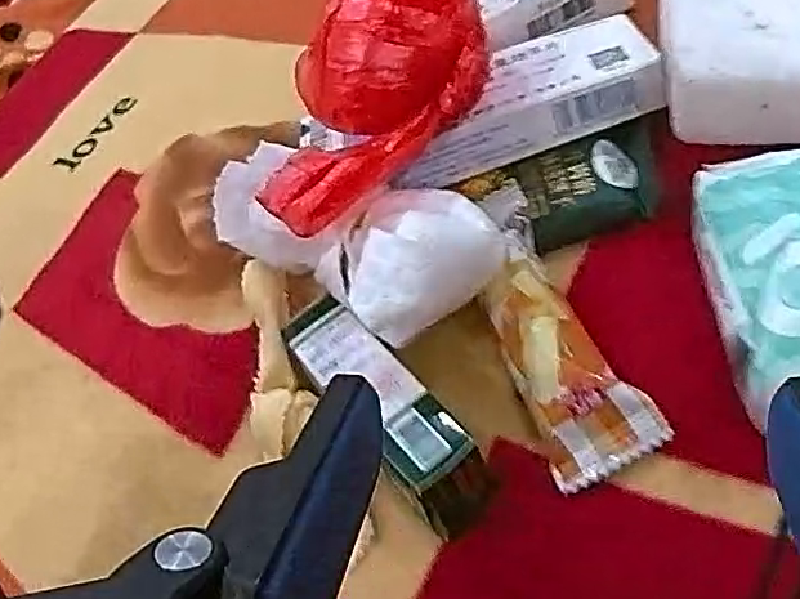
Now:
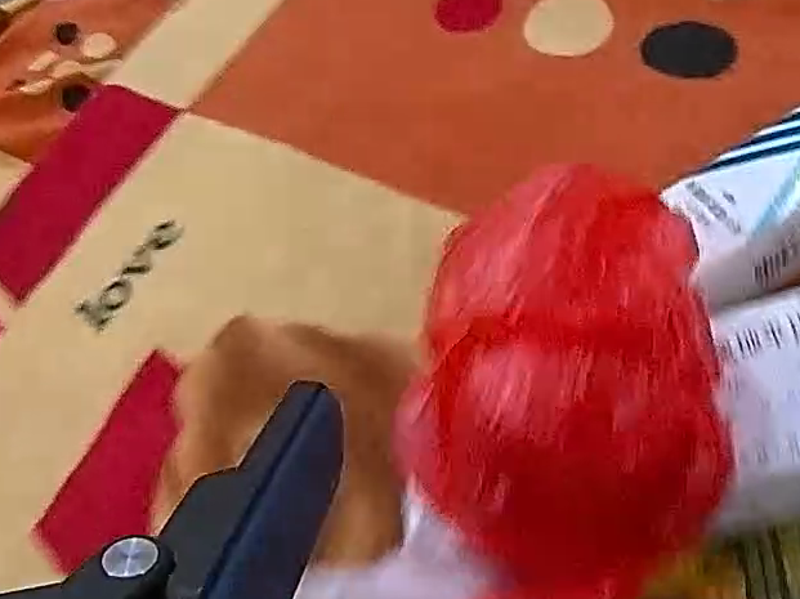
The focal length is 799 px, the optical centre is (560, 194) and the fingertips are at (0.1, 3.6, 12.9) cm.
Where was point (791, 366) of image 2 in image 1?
[543, 61]
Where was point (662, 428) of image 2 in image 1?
[444, 36]
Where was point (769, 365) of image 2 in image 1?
[529, 62]
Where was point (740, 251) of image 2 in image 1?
[513, 9]
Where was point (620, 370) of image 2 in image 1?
[420, 12]
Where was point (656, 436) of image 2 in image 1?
[439, 39]
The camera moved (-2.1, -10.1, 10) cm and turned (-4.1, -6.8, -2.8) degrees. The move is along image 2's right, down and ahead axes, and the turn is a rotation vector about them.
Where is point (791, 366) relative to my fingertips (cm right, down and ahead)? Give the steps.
Same point in image 1: (543, 61)
Lens distortion: small
With the camera's turn undone = (543, 61) rotated by (4.1, 6.8, 2.8) degrees = (647, 2)
Shift in y = 2 - 366 = -364 px
Pixels from centre = 2 - 194 = -192 px
Depth = (focal length × move down - pixels from centre × move ahead) / shift = (799 × (-10.1) - (-192) × 10) / (-364) = (-8069.9 - (-1920)) / (-364) = -6149.9 / (-364) = 16.9 cm
Right of the camera ≈ 5.1 cm
Down from the camera ≈ 3.8 cm
Offset = (right, down, depth) - fingertips = (5.1, 3.8, 16.9) - (0.1, 3.6, 12.9) = (5.0, 0.2, 4.0) cm
Between the fingers? no
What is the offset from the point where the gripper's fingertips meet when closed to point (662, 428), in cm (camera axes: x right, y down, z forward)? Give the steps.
Same point in image 1: (444, 36)
Lens distortion: small
With the camera's turn undone = (444, 36) rotated by (4.1, 6.8, 2.8) degrees = (548, -26)
Shift in y = -26 - 428 = -454 px
Pixels from centre = -26 - 194 = -220 px
Depth = (focal length × move down - pixels from centre × move ahead) / shift = (799 × (-10.1) - (-220) × 10) / (-454) = (-8069.9 - (-2200)) / (-454) = -5869.9 / (-454) = 12.9 cm
Right of the camera = (x - centre x) × depth / focal length = (662 - 560) × 12.9 / 799 = 1.6 cm
Down from the camera = (y - centre y) × depth / focal length = (428 - 194) × 12.9 / 799 = 3.8 cm
Offset = (right, down, depth) - fingertips = (1.6, 3.8, 12.9) - (0.1, 3.6, 12.9) = (1.5, 0.2, 0.0) cm
Between the fingers? yes
